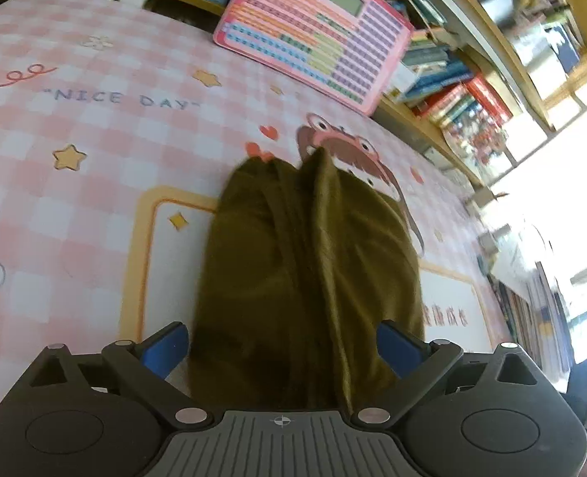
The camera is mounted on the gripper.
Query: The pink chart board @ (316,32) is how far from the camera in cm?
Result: About 42.6 cm.
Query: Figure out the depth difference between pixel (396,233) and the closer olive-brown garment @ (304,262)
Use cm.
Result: About 5.8 cm.
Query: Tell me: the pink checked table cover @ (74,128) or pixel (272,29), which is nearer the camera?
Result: The pink checked table cover @ (74,128).
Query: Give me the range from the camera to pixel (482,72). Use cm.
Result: About 57.2 cm.
